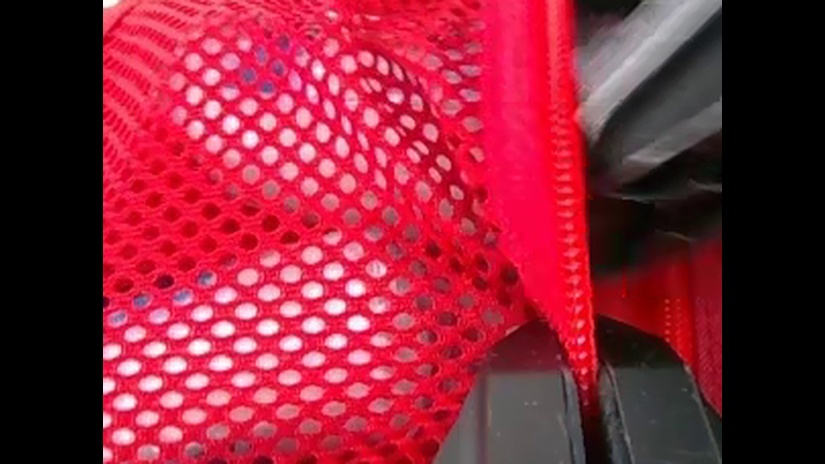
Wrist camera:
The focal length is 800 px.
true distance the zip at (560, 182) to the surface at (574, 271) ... 0.012 meters
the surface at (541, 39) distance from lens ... 0.098 meters
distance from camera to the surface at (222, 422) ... 0.112 meters
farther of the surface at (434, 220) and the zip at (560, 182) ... the surface at (434, 220)
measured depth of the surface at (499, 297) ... 0.113 meters
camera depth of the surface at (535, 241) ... 0.091 meters
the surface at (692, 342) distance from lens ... 0.112 meters
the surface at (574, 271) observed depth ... 0.081 meters
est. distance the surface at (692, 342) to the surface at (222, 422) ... 0.068 meters
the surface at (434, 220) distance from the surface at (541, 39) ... 0.034 meters
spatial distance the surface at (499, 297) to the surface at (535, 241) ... 0.024 meters
